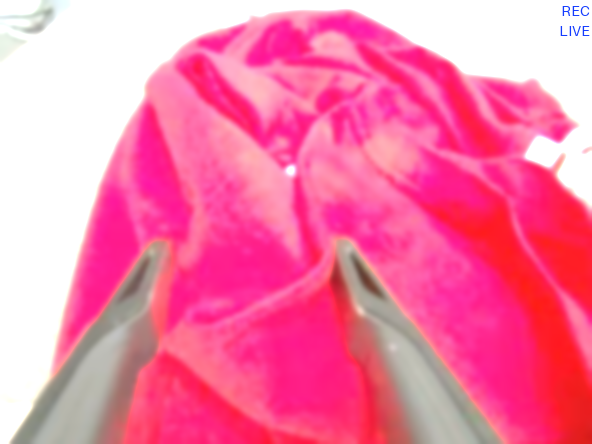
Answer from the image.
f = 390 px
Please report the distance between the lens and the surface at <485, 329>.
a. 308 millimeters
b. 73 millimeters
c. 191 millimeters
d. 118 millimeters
d.
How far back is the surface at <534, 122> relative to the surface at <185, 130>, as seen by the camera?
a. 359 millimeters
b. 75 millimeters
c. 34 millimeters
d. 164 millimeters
b.
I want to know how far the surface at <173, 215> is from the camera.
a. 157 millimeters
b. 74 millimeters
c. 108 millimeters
c.
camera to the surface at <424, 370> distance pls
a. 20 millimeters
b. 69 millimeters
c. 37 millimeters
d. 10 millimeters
b.
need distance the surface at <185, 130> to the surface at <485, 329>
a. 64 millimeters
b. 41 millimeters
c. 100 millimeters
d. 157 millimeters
c.
